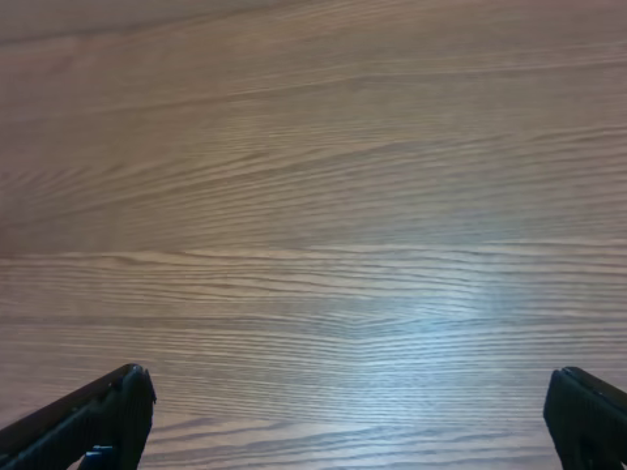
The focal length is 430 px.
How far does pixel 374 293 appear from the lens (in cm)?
39.3

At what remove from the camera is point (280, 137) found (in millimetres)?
500

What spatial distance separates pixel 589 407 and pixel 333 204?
0.376 m

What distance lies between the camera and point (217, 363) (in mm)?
405

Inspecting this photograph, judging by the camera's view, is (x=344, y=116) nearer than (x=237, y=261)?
No

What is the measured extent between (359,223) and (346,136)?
0.112 meters

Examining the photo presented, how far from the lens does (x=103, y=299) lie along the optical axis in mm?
468

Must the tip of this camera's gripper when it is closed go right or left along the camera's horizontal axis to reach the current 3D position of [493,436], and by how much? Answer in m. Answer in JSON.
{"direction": "right", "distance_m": 0.133}

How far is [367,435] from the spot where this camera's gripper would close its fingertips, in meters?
0.285

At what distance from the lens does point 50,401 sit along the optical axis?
17.10 inches

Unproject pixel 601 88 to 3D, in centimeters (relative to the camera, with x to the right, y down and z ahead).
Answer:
(30.3, -15.5, 41.8)

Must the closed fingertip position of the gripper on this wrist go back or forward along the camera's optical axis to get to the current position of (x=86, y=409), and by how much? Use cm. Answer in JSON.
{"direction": "back", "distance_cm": 1.9}

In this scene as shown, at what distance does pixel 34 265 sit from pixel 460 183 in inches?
19.14

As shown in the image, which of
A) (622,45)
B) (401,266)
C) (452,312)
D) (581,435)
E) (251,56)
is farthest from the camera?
(251,56)

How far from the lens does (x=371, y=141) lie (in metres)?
0.465

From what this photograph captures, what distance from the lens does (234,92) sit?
551mm

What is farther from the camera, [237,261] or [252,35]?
[252,35]

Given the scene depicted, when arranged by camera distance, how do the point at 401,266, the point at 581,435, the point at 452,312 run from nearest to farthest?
the point at 581,435 → the point at 452,312 → the point at 401,266

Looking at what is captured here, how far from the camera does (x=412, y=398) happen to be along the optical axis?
13.65 inches

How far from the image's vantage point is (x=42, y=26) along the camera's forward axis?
727mm

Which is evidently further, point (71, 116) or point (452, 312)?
point (71, 116)

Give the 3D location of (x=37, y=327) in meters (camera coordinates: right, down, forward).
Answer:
(-0.294, 0.098, 0.476)

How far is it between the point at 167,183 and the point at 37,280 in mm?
180

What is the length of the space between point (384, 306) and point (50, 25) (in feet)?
2.377

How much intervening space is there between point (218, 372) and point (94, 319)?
0.158 metres

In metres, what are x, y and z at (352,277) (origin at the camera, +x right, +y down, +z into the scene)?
(0.038, 0.040, 0.405)

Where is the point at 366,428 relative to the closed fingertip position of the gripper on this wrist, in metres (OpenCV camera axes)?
(0.036, 0.126, 0.252)
